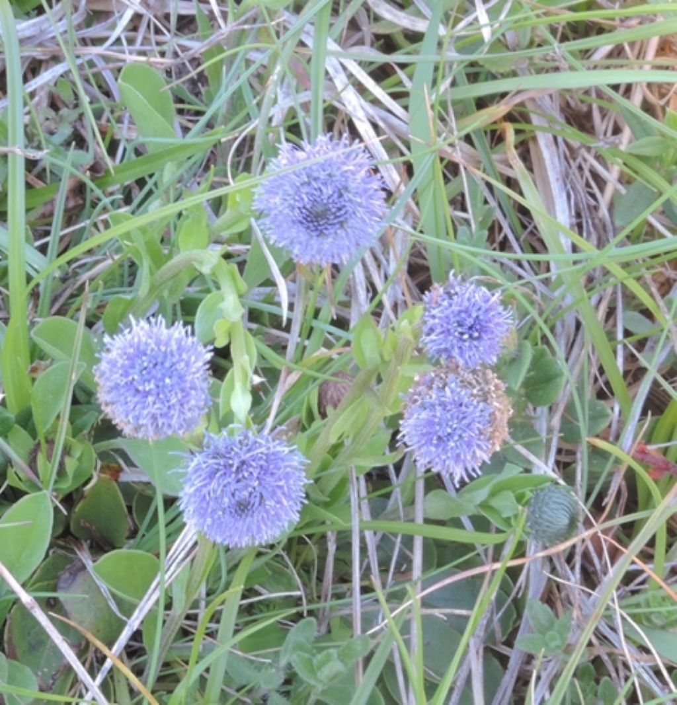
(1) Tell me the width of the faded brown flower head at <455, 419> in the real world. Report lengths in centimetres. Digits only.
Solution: 1.7
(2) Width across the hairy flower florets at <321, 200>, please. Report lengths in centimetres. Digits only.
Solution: 1.8
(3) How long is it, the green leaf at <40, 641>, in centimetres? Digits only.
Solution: 2.0
